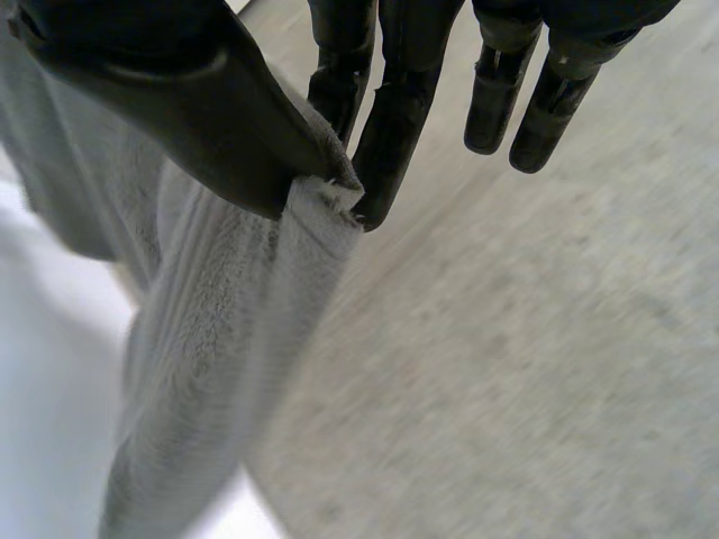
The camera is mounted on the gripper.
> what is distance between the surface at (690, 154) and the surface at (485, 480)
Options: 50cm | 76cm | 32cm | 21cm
50cm
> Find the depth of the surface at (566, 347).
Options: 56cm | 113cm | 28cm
56cm
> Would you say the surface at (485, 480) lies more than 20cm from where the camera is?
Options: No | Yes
Yes
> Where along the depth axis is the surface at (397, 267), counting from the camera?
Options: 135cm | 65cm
65cm
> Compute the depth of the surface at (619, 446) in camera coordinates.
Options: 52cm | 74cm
52cm
